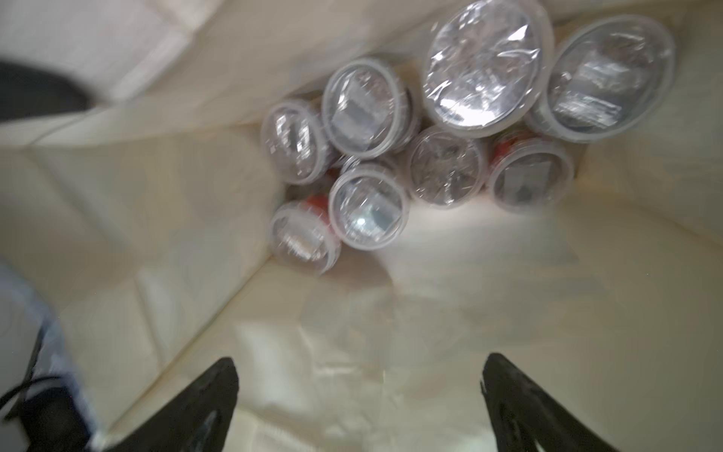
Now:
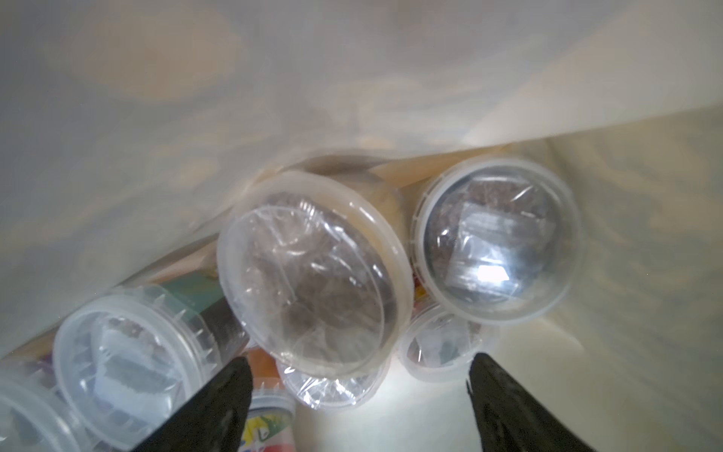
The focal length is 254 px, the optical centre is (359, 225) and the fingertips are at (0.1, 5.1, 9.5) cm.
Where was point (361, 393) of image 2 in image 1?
[452, 200]
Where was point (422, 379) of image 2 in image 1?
[502, 208]
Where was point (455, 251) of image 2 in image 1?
[568, 87]
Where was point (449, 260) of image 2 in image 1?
[563, 92]
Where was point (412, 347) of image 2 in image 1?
[499, 179]
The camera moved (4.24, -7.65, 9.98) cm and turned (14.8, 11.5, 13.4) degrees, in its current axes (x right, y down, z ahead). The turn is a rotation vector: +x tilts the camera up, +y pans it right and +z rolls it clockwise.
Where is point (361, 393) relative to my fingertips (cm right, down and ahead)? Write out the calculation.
In image 1: (452, 200)
Lens distortion: small, but non-square pixels can throw off triangulation
Estimated depth ≈ 16.9 cm
Right of the camera ≈ 0.2 cm
Down from the camera ≈ 10.5 cm
Offset = (right, down, depth) - fingertips = (0.2, 10.5, 16.9) - (0.1, 5.1, 9.5) = (0.1, 5.4, 7.4) cm
Is that point where the fingertips would close? no
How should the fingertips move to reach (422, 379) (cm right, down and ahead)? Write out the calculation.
In image 1: (502, 208)
Lens distortion: small, but non-square pixels can throw off triangulation
Estimated depth ≈ 17.2 cm
Right of the camera ≈ 4.3 cm
Down from the camera ≈ 9.8 cm
Offset = (right, down, depth) - fingertips = (4.3, 9.8, 17.2) - (0.1, 5.1, 9.5) = (4.2, 4.7, 7.7) cm
Is that point where the fingertips would close? no
